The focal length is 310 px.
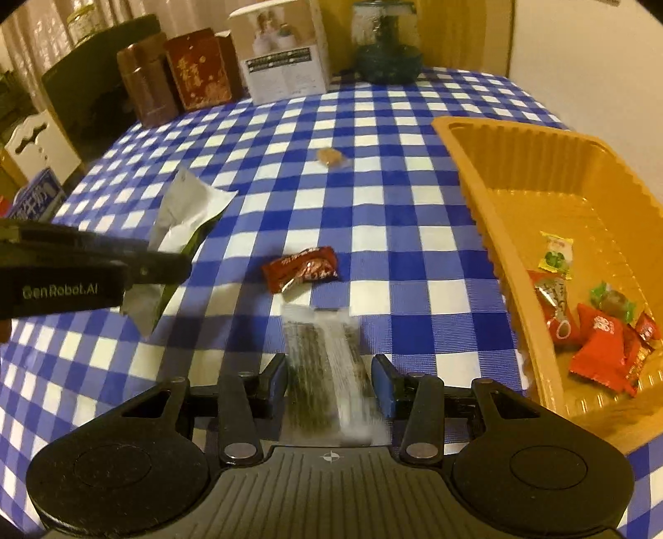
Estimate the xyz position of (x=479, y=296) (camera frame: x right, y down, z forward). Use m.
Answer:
(0.106, 0.007, 0.202)

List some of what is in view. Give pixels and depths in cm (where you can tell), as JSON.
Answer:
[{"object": "blue carton", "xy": [35, 199]}, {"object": "orange plastic tray", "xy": [489, 199], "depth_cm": 16.6}, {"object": "red candy packet", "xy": [301, 268], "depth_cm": 22.1}, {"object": "small brown wrapped candy", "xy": [332, 158], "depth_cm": 30.9}]

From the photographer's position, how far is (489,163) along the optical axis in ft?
0.816

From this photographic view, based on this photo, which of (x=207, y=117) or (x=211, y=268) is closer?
(x=211, y=268)

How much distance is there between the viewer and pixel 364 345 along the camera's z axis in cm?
19.2

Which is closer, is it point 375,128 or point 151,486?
point 151,486

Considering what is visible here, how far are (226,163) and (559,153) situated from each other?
386 millimetres

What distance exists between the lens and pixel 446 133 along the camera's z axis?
0.708 feet

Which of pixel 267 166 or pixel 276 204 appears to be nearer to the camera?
pixel 276 204

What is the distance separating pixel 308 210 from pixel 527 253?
19.6 centimetres

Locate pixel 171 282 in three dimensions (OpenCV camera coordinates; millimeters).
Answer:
(-89, -2, 158)

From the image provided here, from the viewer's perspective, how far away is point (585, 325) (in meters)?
0.156

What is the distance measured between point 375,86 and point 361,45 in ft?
0.268

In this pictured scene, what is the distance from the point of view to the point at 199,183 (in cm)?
18.0

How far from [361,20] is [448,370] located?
20.77 inches

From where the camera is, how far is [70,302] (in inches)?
3.41

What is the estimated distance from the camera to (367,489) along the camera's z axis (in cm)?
4.7

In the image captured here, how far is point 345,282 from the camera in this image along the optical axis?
0.223m
